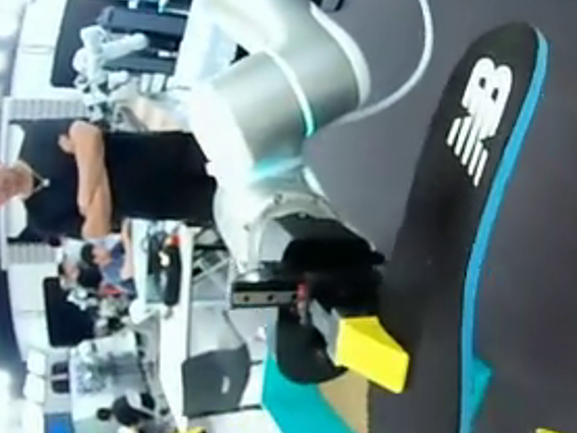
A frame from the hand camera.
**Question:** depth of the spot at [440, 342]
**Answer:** 16.2 centimetres.

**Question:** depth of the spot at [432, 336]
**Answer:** 16.9 centimetres.

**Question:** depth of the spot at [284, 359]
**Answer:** 30.2 centimetres.

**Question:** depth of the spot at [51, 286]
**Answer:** 572.6 centimetres.

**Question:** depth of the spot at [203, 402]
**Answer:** 209.2 centimetres.

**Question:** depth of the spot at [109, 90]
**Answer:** 290.4 centimetres.

